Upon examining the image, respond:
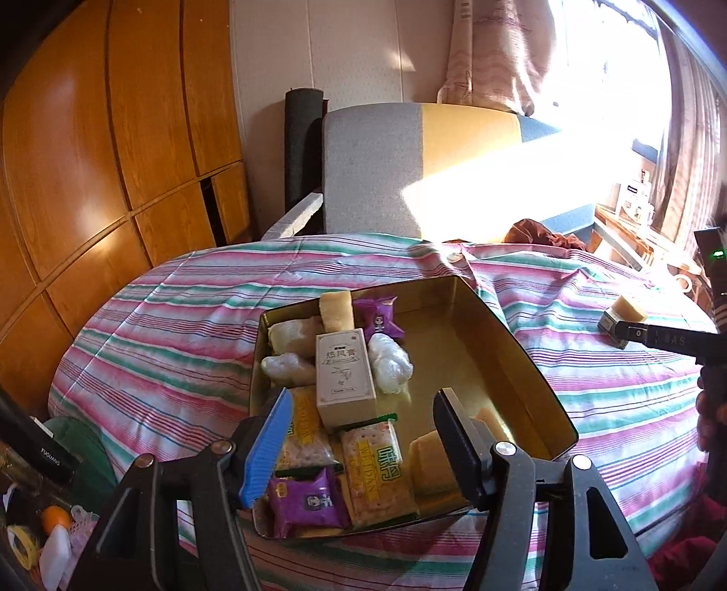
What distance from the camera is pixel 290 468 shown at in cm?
21.5

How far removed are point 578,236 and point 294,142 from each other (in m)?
1.237

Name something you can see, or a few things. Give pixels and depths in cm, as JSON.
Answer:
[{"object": "gold tin", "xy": [532, 386], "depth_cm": 24.6}, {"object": "purple packet", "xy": [379, 316], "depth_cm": 34.9}, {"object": "white carton", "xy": [346, 370], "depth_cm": 26.1}, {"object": "yellow sponge", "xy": [427, 458], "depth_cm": 17.8}]

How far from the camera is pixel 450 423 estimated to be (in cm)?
9.0

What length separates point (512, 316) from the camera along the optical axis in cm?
38.7

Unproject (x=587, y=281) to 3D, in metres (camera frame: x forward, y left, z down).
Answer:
(0.451, -0.486, -0.080)

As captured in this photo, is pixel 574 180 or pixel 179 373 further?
pixel 574 180

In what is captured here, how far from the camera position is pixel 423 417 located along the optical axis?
272mm

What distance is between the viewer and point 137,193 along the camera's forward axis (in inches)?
24.23

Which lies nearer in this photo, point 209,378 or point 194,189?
point 209,378

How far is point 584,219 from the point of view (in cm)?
81.3

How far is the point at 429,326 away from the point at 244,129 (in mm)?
1383

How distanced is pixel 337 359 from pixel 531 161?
104.5cm

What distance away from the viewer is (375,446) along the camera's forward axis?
8.83 inches

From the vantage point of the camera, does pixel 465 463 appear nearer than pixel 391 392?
Yes

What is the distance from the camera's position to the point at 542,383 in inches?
9.04

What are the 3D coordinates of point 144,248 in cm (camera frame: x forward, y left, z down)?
(69.9, 71.9, -23.2)

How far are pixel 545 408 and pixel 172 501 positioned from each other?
0.976ft
